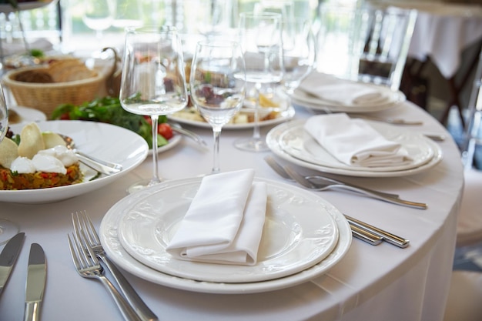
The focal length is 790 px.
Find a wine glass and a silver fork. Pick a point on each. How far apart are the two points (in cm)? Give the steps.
Wine glass: pixel (153, 80), depth ≈ 107.2 cm
Silver fork: pixel (353, 189), depth ≈ 108.8 cm
Gap in the image plane ≈ 31.0 cm
Depth gap = 108.8 − 107.2 = 1.6 cm
Straight-line distance = √(gap in the image plane² + depth gap²) = √(31.0² + 1.6²) = 31.0 cm
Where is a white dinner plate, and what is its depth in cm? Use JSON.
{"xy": [212, 286], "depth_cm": 81.7}
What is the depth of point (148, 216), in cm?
95.1
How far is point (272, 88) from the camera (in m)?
1.59
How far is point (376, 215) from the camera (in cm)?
103.1
